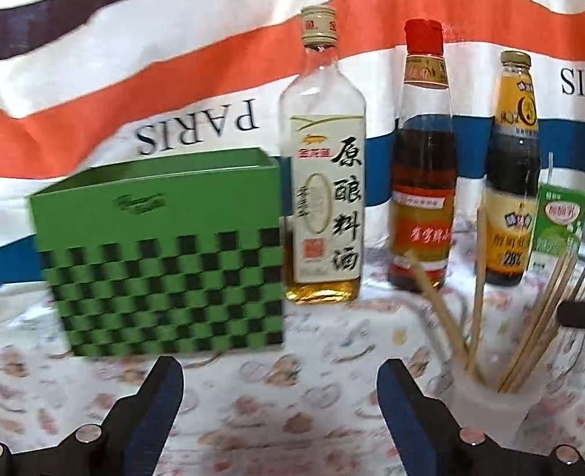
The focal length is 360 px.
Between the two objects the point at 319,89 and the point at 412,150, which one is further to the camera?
the point at 412,150

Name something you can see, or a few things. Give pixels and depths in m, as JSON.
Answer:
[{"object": "cup", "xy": [492, 399], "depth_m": 0.244}, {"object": "green checkered box", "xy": [163, 265], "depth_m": 0.222}]

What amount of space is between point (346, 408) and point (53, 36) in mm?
436

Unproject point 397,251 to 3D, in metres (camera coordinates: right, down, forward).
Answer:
(0.100, 0.012, 0.329)

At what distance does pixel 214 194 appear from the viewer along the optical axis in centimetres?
21.3

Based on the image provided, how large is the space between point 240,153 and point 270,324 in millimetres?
165

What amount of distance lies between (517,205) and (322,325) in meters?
0.22

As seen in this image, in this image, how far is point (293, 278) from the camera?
305mm

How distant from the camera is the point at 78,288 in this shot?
21.6 cm

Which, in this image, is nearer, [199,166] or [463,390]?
[463,390]

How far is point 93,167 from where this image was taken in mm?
301

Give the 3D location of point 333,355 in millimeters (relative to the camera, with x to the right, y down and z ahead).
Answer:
(36, 101, 295)

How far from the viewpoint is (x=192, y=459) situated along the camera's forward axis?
0.970 feet

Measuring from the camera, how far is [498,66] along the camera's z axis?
283mm

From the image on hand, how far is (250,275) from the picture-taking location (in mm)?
235

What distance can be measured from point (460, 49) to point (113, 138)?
1.125 ft

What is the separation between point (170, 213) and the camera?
21.2 cm
